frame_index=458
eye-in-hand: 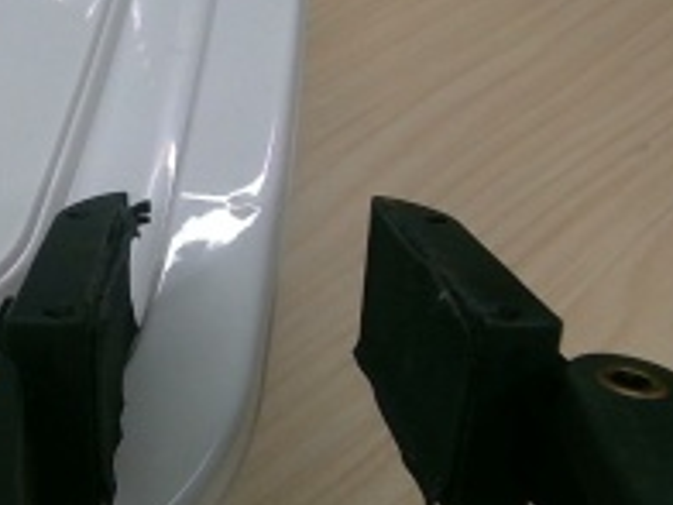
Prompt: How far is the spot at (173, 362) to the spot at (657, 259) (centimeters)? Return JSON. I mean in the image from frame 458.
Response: {"answer_cm": 23.5}

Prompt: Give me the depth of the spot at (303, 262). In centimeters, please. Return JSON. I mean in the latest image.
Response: {"answer_cm": 26.6}

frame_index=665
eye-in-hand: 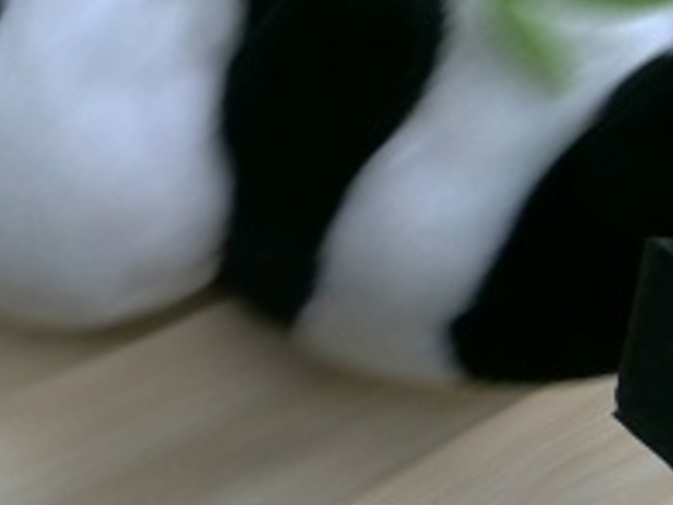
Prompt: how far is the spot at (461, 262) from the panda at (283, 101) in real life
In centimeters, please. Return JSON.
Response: {"answer_cm": 4.6}

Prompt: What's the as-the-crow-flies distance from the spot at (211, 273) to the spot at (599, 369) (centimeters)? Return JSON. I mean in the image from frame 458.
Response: {"answer_cm": 4.6}

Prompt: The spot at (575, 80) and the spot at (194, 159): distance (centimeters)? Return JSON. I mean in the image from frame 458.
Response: {"answer_cm": 25.7}

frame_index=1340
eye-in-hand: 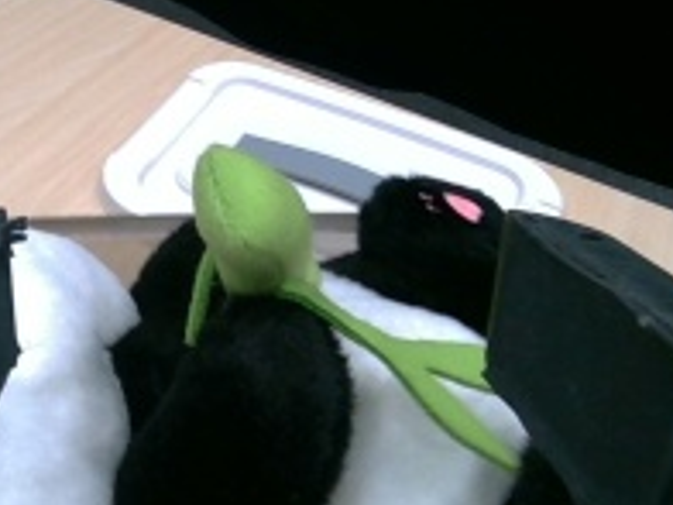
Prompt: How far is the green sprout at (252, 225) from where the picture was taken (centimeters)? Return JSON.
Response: {"answer_cm": 20.7}

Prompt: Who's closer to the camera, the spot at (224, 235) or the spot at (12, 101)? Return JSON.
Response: {"answer": "spot at (224, 235)"}

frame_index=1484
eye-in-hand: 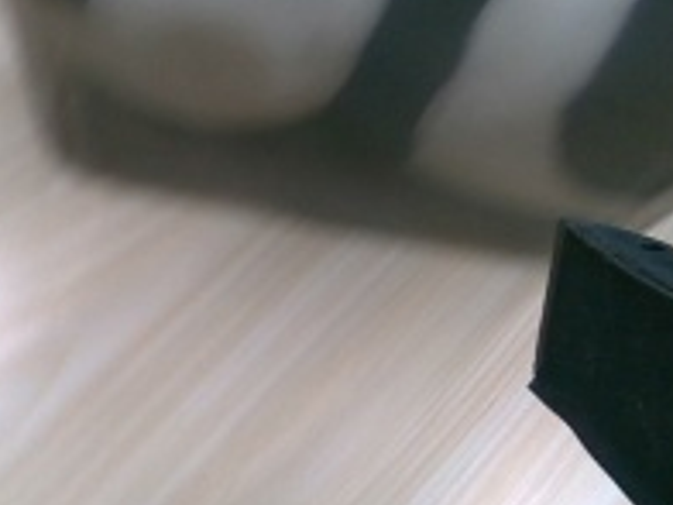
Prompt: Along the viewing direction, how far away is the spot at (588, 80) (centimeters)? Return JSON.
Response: {"answer_cm": 17.7}

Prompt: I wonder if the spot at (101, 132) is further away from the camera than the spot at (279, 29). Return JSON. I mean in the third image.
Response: {"answer": false}

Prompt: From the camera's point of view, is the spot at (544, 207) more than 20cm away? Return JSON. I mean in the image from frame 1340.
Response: {"answer": true}

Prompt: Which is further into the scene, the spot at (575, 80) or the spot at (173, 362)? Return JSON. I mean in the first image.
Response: {"answer": "spot at (575, 80)"}

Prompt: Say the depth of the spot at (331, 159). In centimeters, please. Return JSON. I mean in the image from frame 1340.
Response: {"answer_cm": 44.8}

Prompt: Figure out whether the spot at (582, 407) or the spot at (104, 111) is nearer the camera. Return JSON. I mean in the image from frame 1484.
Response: {"answer": "spot at (582, 407)"}

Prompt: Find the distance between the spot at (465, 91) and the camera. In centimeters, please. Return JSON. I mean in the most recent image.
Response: {"answer_cm": 18.3}

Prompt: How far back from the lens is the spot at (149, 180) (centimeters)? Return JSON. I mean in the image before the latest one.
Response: {"answer_cm": 41.5}

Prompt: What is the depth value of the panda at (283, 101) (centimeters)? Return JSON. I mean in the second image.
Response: {"answer_cm": 14.3}

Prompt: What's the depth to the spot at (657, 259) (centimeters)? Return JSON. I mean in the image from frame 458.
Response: {"answer_cm": 28.6}

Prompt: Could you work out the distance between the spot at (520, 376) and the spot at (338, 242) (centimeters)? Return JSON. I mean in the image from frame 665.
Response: {"answer_cm": 4.6}

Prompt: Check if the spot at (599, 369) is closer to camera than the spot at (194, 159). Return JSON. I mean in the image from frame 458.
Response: {"answer": true}

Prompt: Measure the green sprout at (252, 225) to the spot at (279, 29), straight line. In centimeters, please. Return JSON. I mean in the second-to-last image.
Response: {"answer_cm": 122.7}

